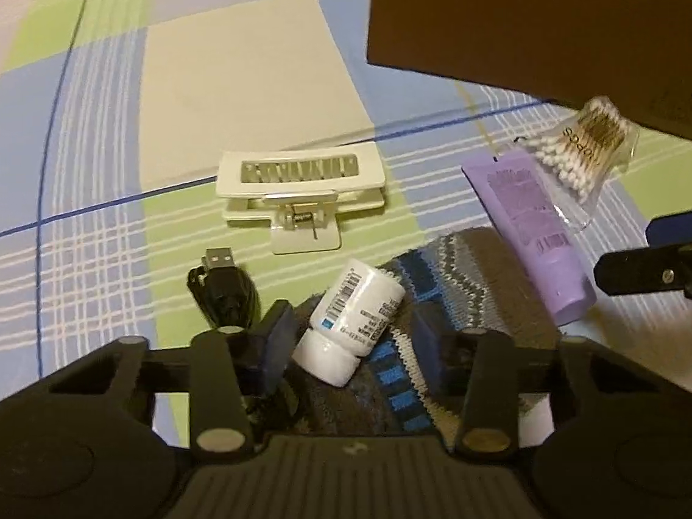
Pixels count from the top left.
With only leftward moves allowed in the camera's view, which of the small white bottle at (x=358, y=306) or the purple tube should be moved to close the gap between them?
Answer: the purple tube
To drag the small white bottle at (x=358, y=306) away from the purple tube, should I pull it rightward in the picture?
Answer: no
